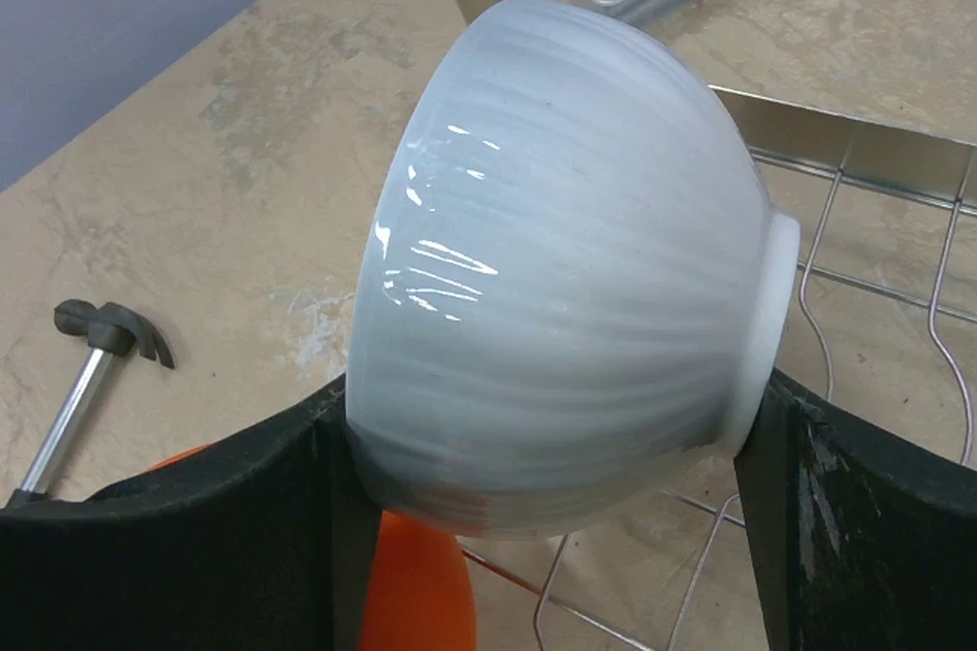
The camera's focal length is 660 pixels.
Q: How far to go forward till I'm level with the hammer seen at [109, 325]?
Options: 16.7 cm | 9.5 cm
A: 9.5 cm
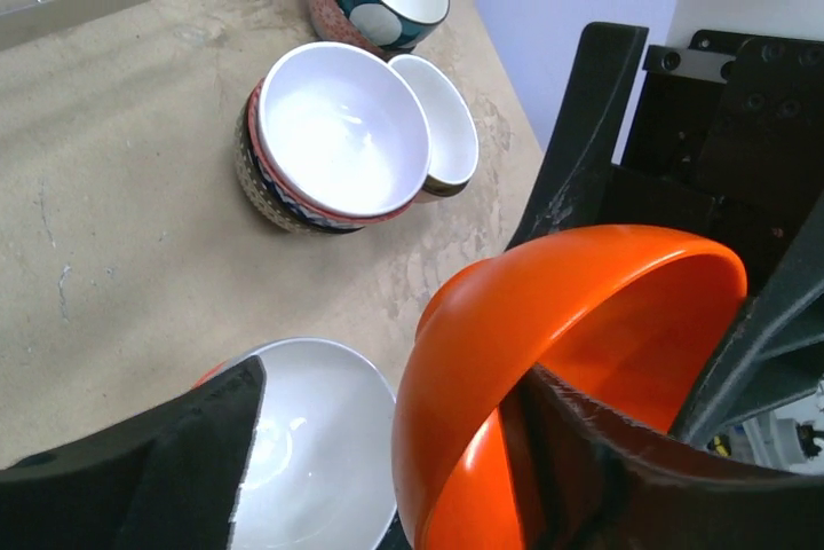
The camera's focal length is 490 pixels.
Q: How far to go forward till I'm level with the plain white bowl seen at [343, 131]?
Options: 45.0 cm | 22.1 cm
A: 22.1 cm
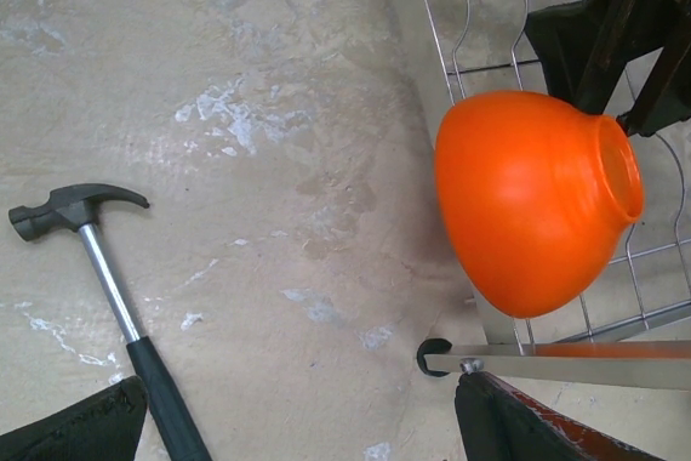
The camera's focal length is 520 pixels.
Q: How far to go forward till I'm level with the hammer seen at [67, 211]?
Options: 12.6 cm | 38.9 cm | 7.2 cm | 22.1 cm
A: 12.6 cm
